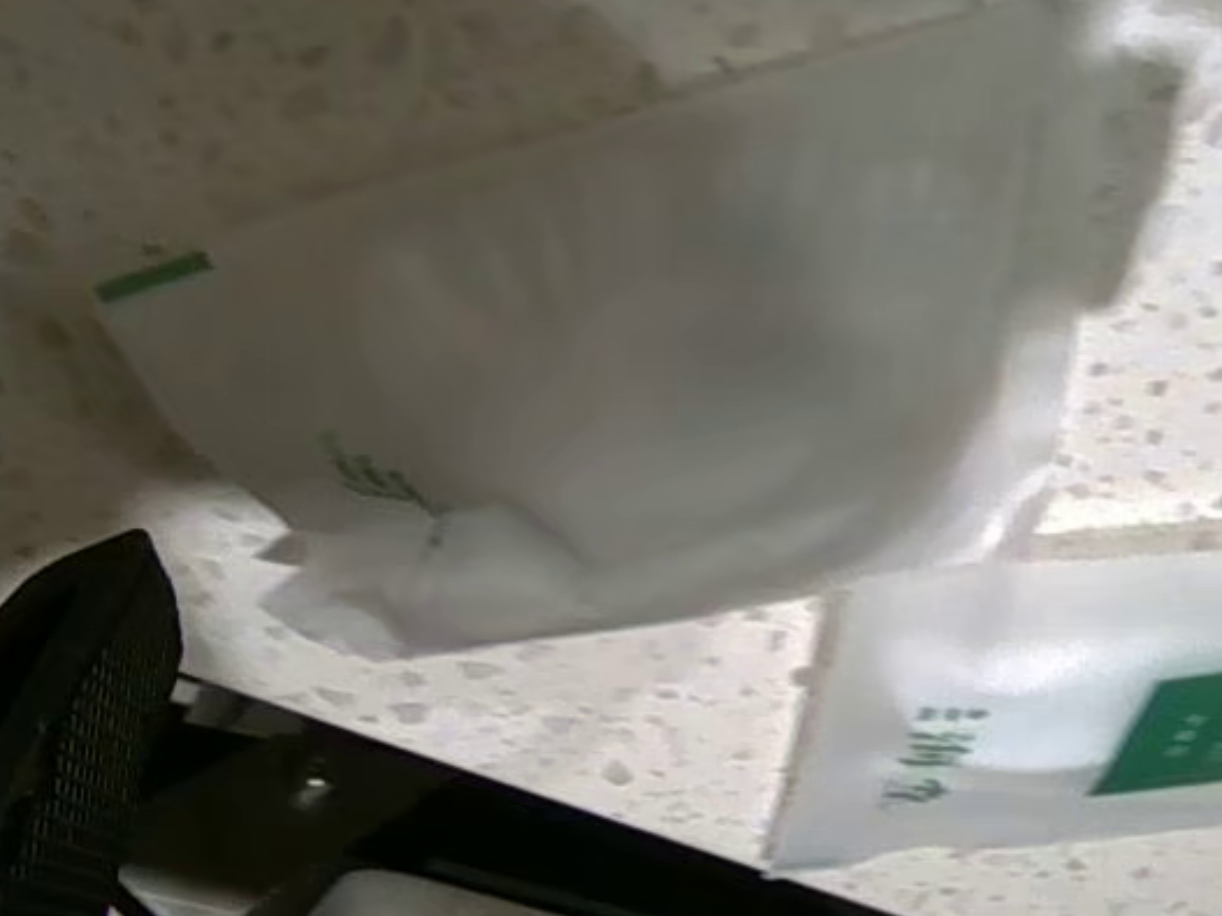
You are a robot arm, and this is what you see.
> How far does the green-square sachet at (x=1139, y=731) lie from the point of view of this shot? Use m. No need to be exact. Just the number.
0.21
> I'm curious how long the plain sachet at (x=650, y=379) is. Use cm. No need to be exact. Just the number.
10
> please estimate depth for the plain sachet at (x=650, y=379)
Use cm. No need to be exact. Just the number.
16
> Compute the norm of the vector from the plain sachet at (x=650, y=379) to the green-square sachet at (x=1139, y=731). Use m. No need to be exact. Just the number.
0.09
